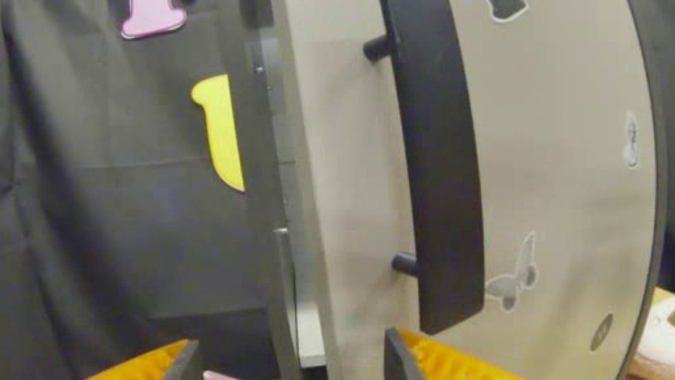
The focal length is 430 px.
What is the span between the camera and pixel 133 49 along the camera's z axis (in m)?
0.857

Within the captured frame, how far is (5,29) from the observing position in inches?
30.34

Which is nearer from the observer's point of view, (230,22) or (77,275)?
(230,22)

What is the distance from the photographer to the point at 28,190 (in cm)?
82.6

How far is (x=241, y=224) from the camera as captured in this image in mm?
920

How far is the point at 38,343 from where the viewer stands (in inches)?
31.18

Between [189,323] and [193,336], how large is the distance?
4.3 cm

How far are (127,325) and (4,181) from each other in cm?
50.4

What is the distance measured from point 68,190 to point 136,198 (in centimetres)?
17.8

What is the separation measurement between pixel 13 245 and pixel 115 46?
0.615 meters

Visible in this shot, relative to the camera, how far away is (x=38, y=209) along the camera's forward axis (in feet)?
2.744

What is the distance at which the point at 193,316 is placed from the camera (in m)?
0.930

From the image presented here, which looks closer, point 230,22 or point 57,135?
point 230,22

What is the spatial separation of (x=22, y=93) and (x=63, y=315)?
2.162ft

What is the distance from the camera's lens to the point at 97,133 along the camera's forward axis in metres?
0.858

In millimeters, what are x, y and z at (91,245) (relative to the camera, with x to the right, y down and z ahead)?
(-577, 174, 874)

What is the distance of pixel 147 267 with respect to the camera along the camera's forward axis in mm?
904

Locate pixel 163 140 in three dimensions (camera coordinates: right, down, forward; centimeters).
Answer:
(-39.5, -11.9, 88.8)

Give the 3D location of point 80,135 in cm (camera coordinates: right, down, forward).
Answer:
(-60.3, -12.7, 84.9)

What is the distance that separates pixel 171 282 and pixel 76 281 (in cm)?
25.0

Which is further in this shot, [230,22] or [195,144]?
[195,144]
